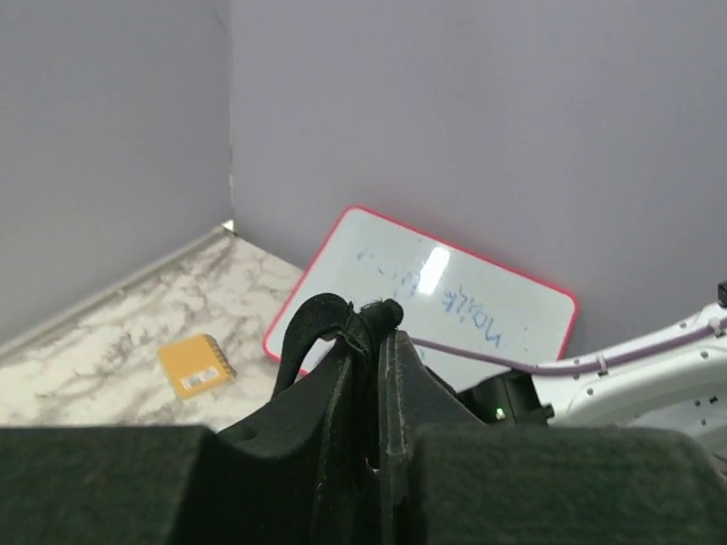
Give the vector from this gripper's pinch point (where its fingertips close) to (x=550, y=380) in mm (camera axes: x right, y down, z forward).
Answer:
(162, 75, 272)

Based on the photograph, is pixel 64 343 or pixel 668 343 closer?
pixel 668 343

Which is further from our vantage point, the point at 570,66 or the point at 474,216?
the point at 474,216

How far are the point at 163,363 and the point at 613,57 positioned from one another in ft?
2.461

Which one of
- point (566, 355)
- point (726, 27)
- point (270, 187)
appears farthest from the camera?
point (270, 187)

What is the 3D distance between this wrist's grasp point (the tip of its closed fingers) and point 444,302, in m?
0.637

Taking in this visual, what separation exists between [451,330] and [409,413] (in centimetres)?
68.4

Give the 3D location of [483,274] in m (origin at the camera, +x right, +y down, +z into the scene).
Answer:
(0.195, 0.003, 0.789)

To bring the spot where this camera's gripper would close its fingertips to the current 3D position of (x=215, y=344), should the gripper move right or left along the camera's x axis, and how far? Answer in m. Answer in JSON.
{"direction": "left", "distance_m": 0.236}

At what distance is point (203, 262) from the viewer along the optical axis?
3.159 feet

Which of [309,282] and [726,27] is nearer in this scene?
[726,27]

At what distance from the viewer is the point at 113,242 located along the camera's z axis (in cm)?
84.7

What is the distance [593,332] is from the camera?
0.780 meters

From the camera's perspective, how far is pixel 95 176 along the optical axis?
2.513 ft

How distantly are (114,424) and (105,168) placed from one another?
37.8 centimetres

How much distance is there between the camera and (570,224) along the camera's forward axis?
71.7 cm

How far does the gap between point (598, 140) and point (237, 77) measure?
62.6 cm

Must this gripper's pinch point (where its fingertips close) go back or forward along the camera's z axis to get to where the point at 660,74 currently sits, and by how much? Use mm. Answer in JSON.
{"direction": "forward", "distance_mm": 424}

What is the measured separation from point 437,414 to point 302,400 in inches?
0.98

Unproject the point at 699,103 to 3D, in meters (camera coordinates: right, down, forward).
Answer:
(0.406, -0.204, 0.567)

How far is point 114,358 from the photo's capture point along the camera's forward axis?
75.6 cm

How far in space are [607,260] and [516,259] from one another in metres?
0.139

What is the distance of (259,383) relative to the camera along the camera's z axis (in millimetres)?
757

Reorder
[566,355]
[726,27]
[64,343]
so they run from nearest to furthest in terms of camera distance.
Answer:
[726,27], [64,343], [566,355]

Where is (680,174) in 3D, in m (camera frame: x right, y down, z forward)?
(0.412, -0.128, 0.611)

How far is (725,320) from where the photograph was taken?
14.96 inches

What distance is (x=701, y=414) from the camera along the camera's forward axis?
16.53 inches
